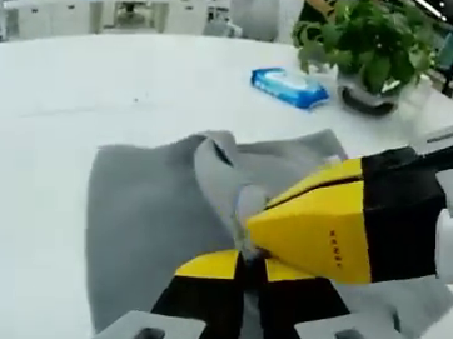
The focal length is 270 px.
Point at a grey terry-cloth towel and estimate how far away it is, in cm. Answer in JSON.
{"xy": [169, 204], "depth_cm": 27.2}
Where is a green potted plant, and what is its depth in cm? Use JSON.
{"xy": [381, 43], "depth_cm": 51.6}
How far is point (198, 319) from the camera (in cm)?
6.4
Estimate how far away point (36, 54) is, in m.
0.585
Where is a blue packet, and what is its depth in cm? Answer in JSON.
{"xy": [294, 89], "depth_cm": 58.0}
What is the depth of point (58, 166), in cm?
28.1
